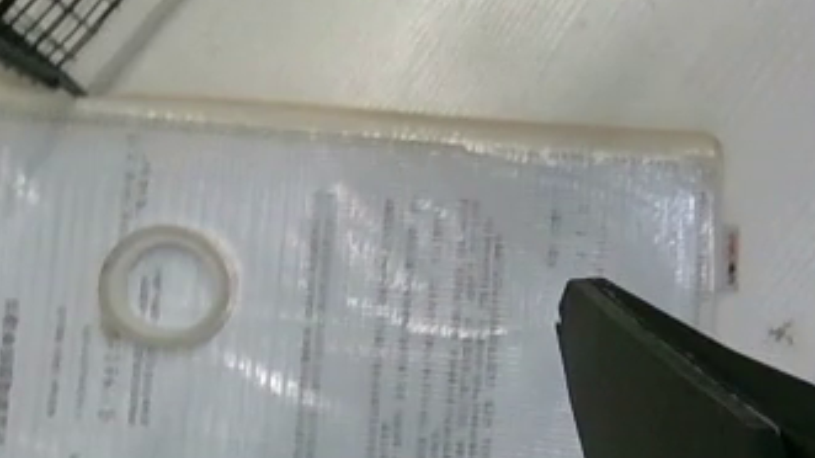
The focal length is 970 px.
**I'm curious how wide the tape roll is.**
5.4 centimeters

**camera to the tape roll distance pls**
38.3 centimeters

